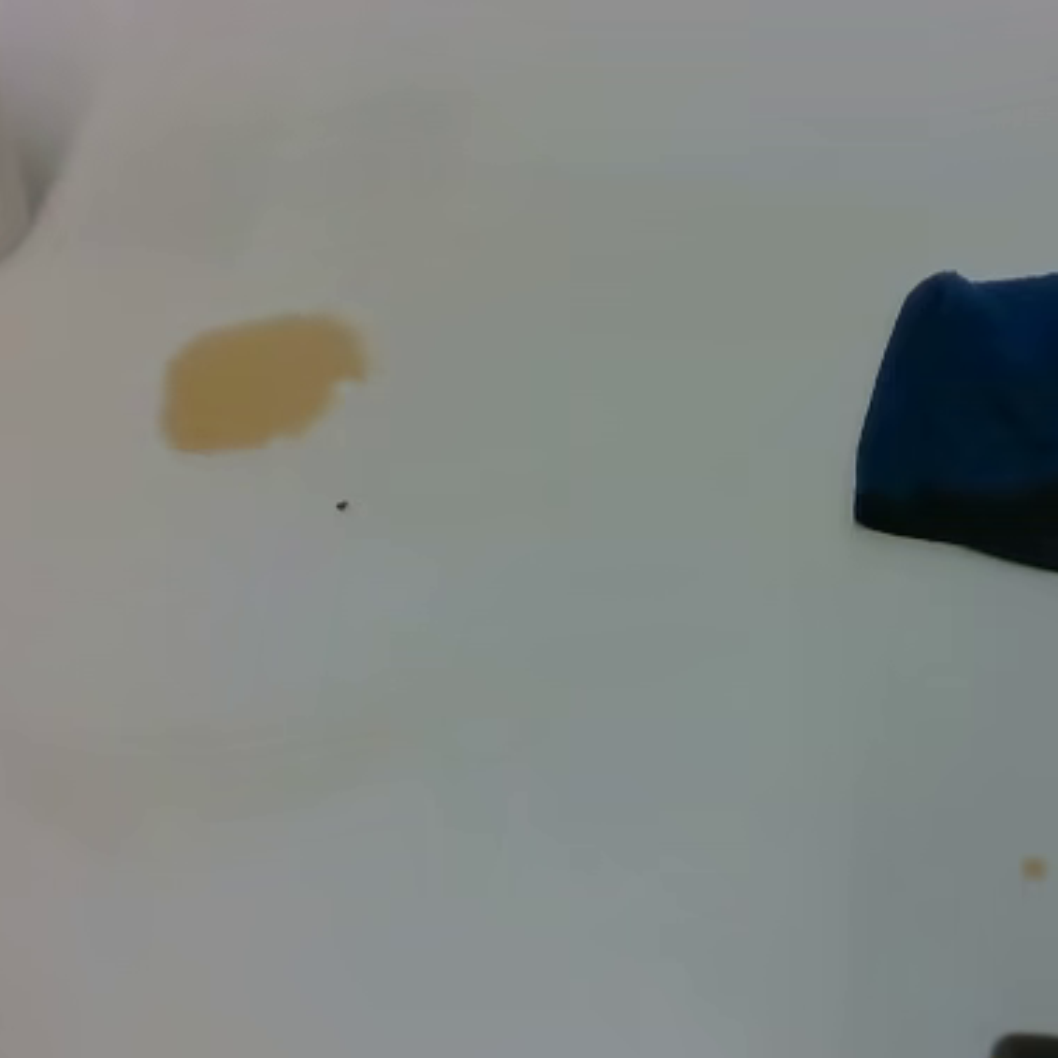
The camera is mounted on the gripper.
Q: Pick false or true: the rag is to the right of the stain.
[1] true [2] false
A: 1
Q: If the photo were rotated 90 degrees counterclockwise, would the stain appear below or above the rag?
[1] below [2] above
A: 1
